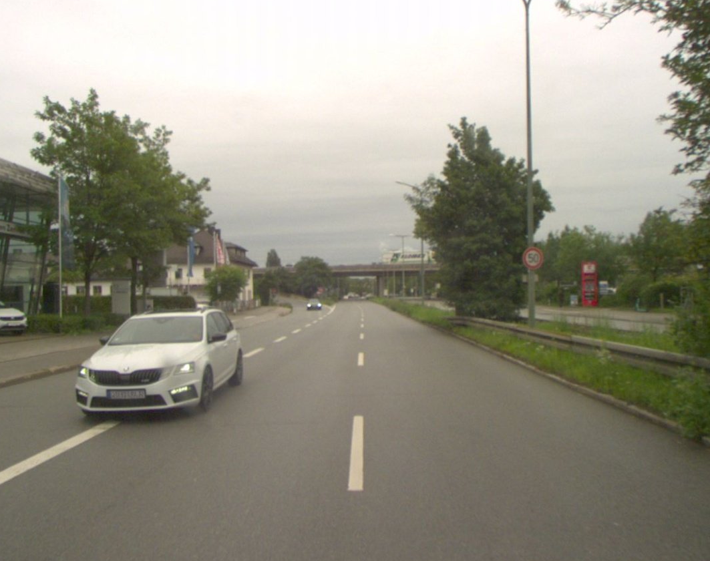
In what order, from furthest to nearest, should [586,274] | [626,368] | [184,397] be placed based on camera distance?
[586,274]
[626,368]
[184,397]

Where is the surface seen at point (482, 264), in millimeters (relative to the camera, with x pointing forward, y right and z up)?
(21341, 4320, 533)

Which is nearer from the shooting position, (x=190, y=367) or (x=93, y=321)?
(x=190, y=367)

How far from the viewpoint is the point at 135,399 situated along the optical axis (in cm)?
756

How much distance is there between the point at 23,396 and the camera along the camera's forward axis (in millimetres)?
11268

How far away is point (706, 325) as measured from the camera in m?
7.58

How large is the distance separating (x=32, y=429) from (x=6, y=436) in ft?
1.29

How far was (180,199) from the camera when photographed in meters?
29.6

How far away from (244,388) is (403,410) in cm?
387

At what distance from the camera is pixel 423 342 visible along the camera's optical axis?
19784 millimetres

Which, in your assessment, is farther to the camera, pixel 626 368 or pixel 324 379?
pixel 324 379

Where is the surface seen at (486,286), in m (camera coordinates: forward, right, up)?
(21.86, 4.58, -0.24)

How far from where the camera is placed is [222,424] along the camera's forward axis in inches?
319

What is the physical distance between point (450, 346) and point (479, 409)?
9686 mm

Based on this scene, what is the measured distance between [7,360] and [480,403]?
13.6 meters

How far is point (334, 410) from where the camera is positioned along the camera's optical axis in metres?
8.97

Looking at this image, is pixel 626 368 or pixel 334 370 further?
pixel 334 370

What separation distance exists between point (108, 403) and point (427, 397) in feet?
16.1

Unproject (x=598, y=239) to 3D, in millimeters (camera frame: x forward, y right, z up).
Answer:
(61172, 23546, 3843)

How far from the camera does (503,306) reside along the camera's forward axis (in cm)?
2147

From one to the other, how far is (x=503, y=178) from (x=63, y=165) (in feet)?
64.9

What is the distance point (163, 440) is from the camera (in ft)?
23.8

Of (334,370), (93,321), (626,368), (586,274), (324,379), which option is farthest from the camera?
(586,274)
